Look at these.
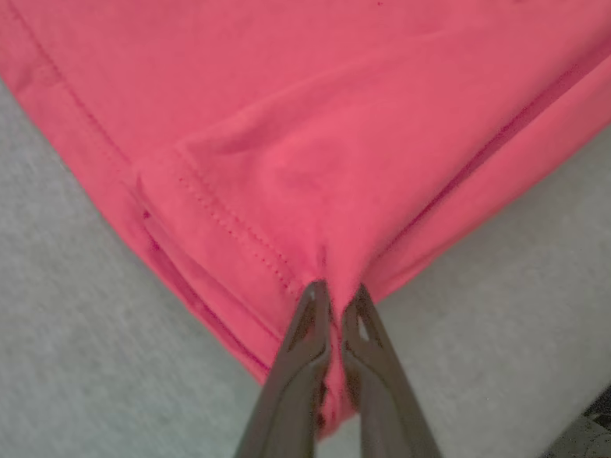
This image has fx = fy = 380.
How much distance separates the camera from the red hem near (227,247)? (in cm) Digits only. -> 12.0
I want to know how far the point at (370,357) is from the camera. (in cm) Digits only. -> 7.8
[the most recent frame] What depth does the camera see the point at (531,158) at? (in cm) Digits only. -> 14.6
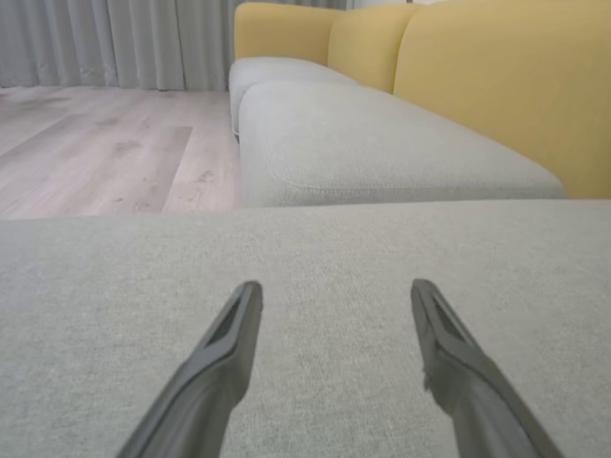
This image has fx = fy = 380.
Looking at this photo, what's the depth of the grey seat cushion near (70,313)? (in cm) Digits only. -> 22.7
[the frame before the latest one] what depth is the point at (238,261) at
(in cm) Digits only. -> 11.9
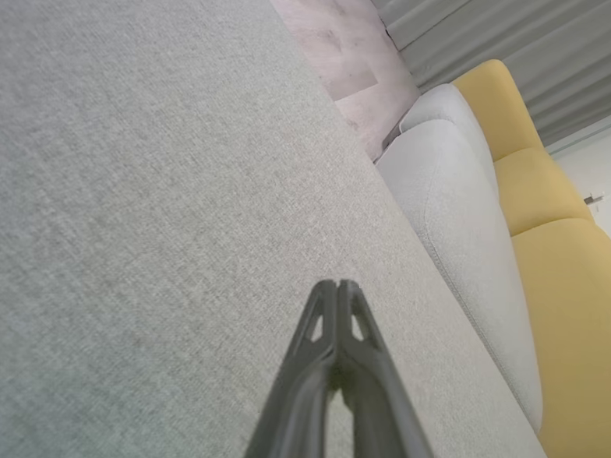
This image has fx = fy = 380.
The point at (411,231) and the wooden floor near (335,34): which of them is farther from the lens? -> wooden floor near (335,34)
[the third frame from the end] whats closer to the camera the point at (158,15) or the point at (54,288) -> point at (54,288)
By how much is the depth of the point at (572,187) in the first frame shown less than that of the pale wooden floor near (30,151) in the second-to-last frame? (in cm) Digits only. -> 157.0
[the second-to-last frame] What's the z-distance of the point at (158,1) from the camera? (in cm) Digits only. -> 317.9
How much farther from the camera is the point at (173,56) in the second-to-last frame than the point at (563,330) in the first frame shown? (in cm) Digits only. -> 321.0
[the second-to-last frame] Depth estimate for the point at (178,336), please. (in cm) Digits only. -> 20.9
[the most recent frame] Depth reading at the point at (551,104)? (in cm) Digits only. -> 320.5
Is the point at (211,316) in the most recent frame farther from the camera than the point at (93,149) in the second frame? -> No.
